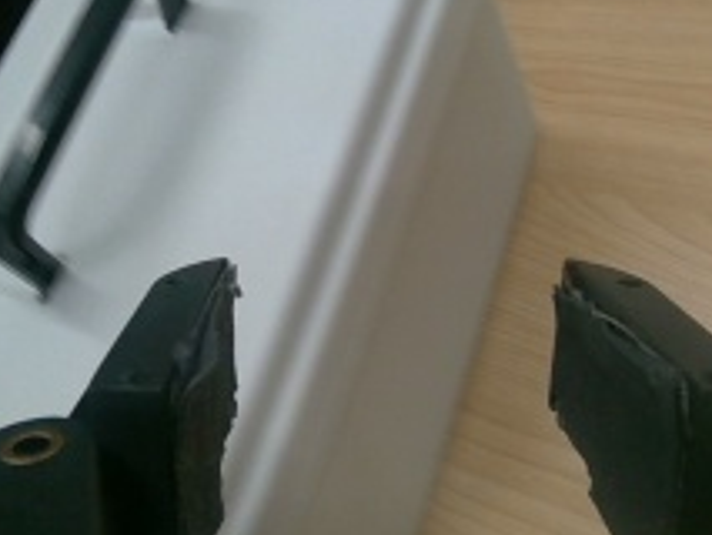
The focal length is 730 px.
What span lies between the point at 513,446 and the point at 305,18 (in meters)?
0.172

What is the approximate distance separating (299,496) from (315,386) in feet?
0.093

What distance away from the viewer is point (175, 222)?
0.665 feet

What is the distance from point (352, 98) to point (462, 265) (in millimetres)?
95

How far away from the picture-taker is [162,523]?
72mm

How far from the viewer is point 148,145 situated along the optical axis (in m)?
0.220

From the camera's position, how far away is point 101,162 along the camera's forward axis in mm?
226

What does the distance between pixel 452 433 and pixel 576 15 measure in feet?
0.666

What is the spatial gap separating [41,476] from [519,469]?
9.22 inches

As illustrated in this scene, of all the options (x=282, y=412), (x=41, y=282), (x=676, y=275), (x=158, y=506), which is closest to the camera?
(x=158, y=506)

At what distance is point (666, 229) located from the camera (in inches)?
11.24

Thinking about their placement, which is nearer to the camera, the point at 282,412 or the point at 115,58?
the point at 282,412

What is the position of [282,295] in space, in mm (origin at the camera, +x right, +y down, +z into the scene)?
(-18, 7, 179)

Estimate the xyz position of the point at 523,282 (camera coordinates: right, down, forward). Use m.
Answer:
(0.069, 0.006, 0.302)

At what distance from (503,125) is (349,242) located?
0.383ft

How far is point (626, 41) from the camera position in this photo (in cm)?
32.8

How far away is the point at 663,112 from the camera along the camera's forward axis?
30.6cm

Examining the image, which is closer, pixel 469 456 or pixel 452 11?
pixel 452 11

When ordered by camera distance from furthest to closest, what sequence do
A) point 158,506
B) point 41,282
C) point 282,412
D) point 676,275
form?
point 676,275 → point 41,282 → point 282,412 → point 158,506

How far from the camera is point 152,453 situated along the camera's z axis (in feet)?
0.230

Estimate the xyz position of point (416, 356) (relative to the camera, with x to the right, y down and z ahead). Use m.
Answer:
(0.020, 0.030, 0.245)

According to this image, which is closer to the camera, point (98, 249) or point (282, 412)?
point (282, 412)

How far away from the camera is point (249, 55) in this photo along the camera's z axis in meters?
0.216
